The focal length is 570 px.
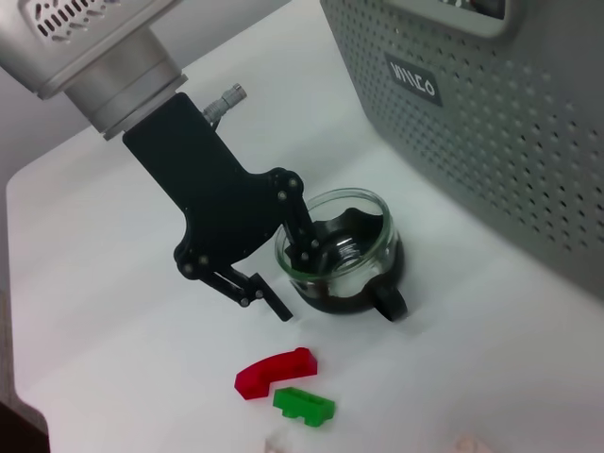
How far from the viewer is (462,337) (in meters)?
0.321

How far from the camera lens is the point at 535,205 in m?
0.291

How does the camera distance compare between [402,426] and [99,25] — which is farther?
[402,426]

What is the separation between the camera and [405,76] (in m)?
0.337

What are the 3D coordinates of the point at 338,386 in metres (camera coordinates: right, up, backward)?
(0.018, -0.091, -0.330)

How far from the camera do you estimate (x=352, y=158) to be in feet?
1.561

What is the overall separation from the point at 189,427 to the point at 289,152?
26.1cm

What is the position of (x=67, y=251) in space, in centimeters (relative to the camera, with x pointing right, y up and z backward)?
(-23.1, -2.2, -55.5)

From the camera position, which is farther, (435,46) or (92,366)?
(92,366)

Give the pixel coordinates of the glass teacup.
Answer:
(341, 249)

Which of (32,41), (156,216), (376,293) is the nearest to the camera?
(32,41)

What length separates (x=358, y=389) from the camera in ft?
1.063

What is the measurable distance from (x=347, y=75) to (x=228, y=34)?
31.1cm

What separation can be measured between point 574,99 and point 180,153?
0.175 m

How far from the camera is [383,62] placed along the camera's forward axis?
0.357 metres

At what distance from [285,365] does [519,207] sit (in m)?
0.160

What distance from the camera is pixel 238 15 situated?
0.805 m

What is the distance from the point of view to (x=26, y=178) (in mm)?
714
